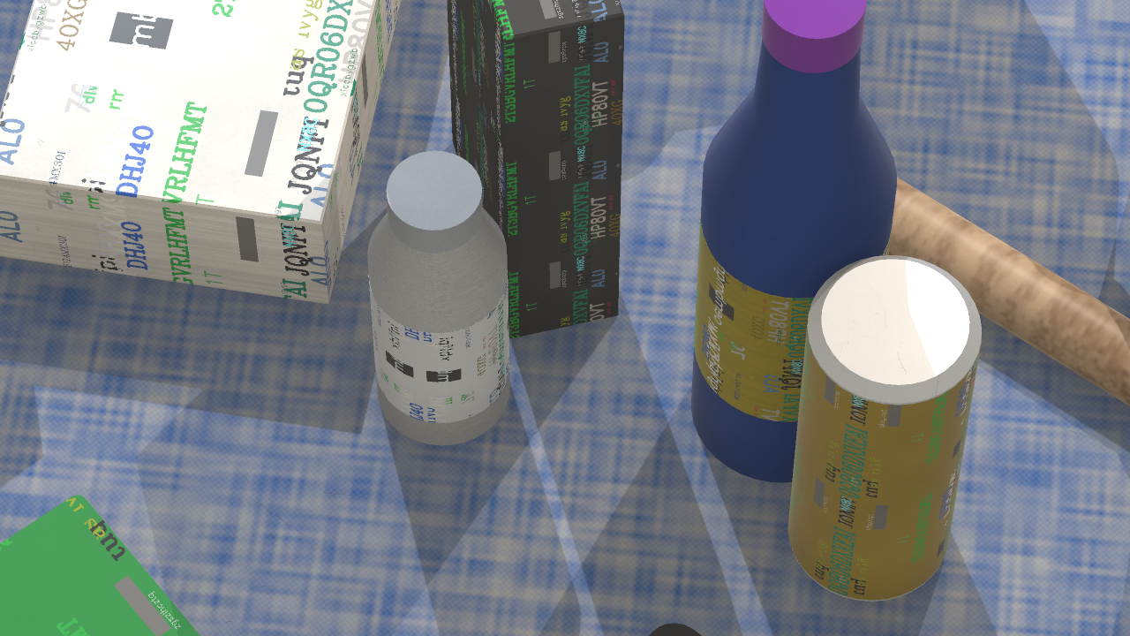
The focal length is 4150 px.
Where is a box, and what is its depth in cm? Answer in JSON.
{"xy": [545, 147], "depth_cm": 131.9}
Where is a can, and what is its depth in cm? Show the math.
Location: (882, 426)
Edge pixels: (798, 419), (965, 436)
Size in pixels = √((965 − 798)² + (436 − 419)²) = 168 px
True size ≈ 5.2 cm
Distance = focal length × true size ÷ size in pixels = 4150 × 5.2 ÷ 168 = 128.5 cm
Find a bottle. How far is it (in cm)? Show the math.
Location: (439, 303)
Edge pixels: (371, 301), (508, 294)
Size in pixels = √((508 − 371)² + (301 − 294)²) = 137 px
True size ≈ 4.4 cm
Distance = focal length × true size ÷ size in pixels = 4150 × 4.4 ÷ 137 = 133.3 cm
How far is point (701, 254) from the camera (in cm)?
130.8
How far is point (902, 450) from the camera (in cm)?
127.1
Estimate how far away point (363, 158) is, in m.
1.450
